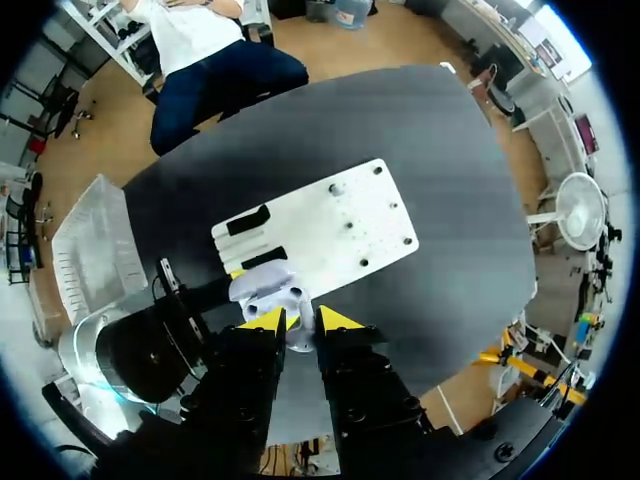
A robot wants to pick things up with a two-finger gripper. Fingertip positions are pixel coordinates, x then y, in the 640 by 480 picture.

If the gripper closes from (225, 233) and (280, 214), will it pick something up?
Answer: Yes

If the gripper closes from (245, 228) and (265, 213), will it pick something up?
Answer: No

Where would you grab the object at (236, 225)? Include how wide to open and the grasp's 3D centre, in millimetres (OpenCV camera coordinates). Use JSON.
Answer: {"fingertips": [[246, 209], [257, 235]], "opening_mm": 43, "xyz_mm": [-84, -16, 304]}

